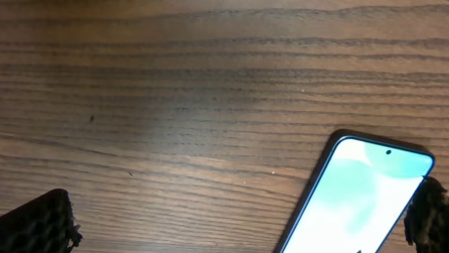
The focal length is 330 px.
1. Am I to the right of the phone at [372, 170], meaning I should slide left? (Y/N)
N
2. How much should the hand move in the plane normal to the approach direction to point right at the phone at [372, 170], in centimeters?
The gripper should go 9.2 cm right and 6.6 cm down.
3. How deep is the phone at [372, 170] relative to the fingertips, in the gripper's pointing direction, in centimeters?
About 9.7 cm, forward only.
